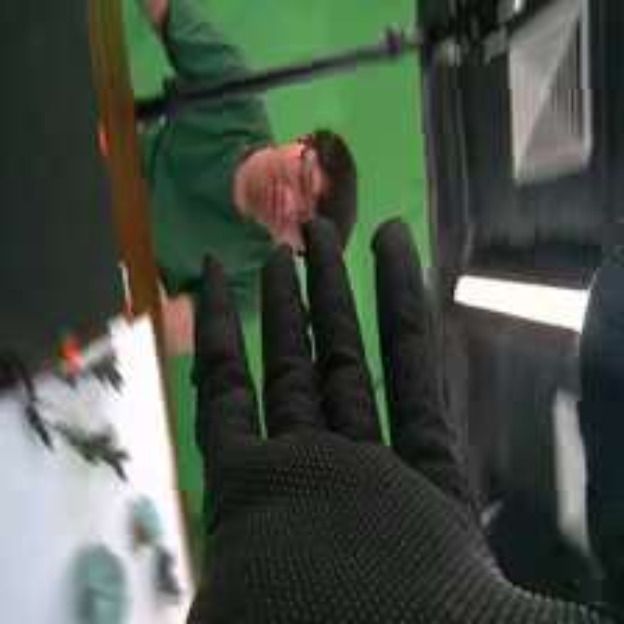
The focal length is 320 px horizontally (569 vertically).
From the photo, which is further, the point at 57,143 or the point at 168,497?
the point at 168,497

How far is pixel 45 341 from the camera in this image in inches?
9.03

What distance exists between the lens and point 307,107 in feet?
4.083

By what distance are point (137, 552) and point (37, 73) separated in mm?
264

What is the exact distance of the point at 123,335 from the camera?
35.5 centimetres

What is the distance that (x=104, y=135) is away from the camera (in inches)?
14.50

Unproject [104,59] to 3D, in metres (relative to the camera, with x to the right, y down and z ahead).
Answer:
(-0.267, -0.178, 0.395)

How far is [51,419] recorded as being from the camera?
0.735 feet

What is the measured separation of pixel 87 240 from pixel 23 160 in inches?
3.01

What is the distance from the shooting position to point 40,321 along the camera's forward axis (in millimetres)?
226

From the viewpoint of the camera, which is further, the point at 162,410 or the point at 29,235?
the point at 162,410

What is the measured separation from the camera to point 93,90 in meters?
0.352

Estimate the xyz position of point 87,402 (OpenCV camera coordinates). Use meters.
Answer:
(-0.196, 0.045, 0.269)

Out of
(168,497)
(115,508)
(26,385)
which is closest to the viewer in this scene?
(26,385)

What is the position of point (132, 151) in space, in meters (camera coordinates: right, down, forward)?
(-0.268, -0.130, 0.458)

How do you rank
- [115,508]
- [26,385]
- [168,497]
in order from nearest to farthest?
1. [26,385]
2. [115,508]
3. [168,497]

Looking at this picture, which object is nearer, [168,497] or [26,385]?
[26,385]

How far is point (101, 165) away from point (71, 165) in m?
0.065

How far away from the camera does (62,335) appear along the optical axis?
24.9cm

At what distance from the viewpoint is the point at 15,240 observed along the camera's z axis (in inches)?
8.40

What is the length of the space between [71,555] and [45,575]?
25mm

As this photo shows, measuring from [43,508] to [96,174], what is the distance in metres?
0.212

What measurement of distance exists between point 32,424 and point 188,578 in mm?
305
